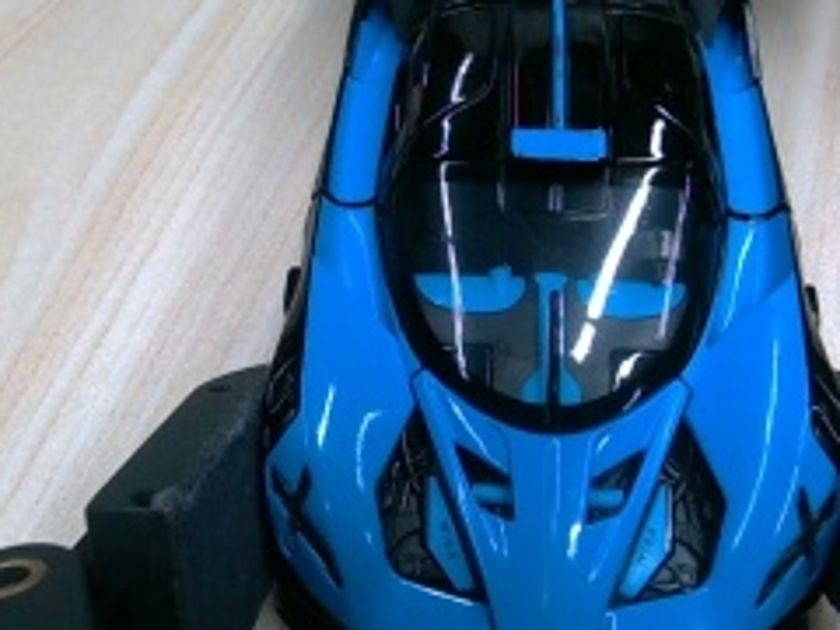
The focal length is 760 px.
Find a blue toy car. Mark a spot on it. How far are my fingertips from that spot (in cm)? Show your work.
Where the fingertips would meet: pixel (534, 414), depth ≈ 11.4 cm
Blue toy car: pixel (554, 484), depth ≈ 7.5 cm
Forward = object depth - fingertip depth = 7.5 - 11.4 = -3.9 cm
Right of the fingertips ≈ -0.1 cm
Down from the fingertips ≈ 0.4 cm
Straight-line distance = √(forward² + right² + down²) = √((-3.9)² + (-0.1)² + 0.4²) = 3.9 cm
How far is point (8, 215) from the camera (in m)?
0.129
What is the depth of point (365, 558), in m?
0.074
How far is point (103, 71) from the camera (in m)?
0.145
